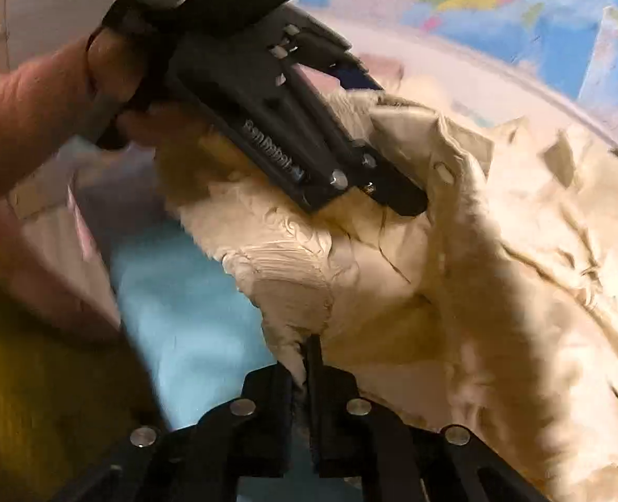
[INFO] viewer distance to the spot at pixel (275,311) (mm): 116
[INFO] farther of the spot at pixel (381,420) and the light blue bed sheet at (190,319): light blue bed sheet at (190,319)
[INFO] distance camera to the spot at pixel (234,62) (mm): 104
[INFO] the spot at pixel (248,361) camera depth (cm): 14
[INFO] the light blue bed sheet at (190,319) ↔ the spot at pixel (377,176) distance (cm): 12
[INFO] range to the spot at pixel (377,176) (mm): 146
